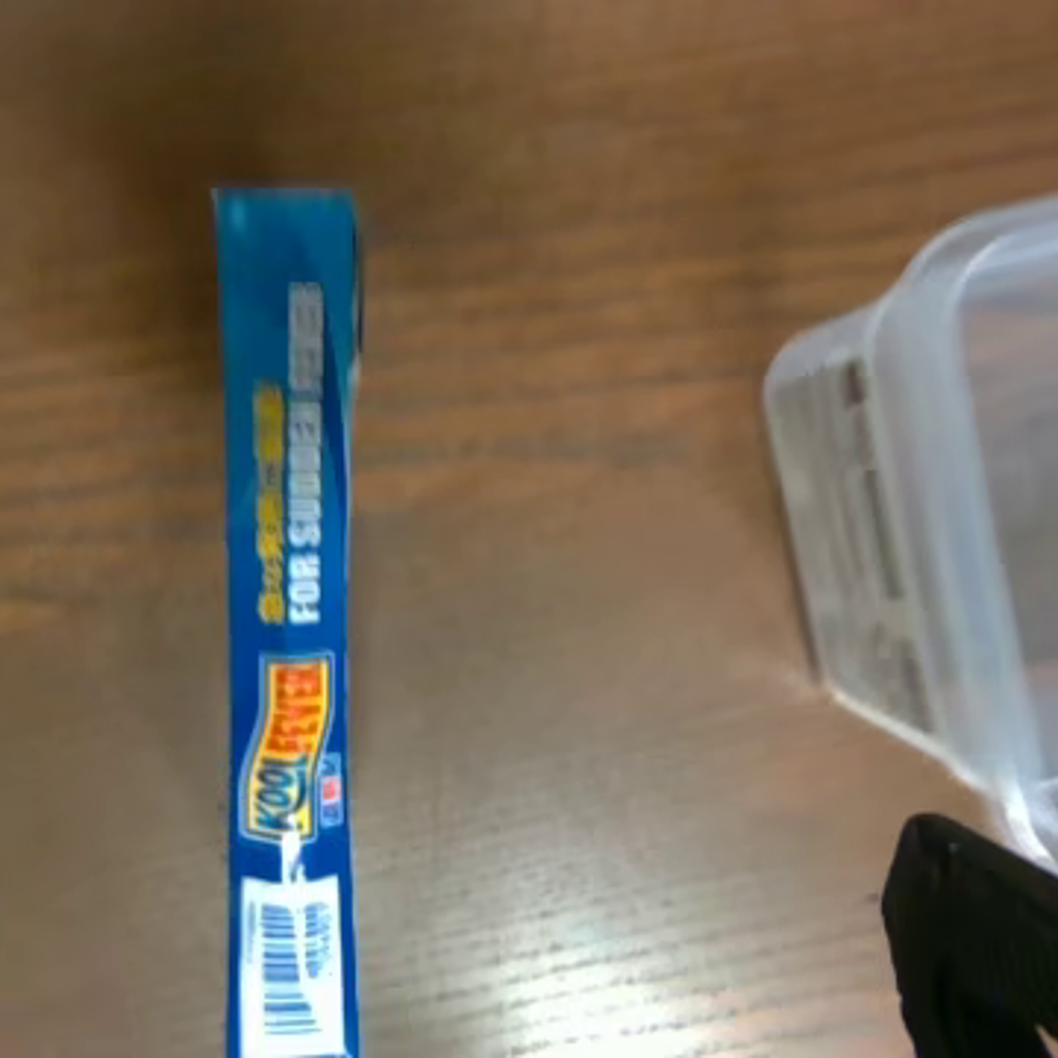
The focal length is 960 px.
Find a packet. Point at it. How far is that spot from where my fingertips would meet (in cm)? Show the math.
Where the fingertips would meet: pixel (403, 867), depth ≈ 9.5 cm
Packet: pixel (283, 230), depth ≈ 16.4 cm
Ahead = object depth - fingertip depth = 16.4 - 9.5 = 6.9 cm
Right of the fingertips ≈ -2.1 cm
Down from the fingertips ≈ -8.5 cm
Total distance = √(ahead² + right² + down²) = √(6.9² + (-2.1)² + (-8.5)²) = 11.1 cm
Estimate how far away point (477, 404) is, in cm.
27.0
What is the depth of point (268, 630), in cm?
16.4
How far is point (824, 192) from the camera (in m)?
0.275
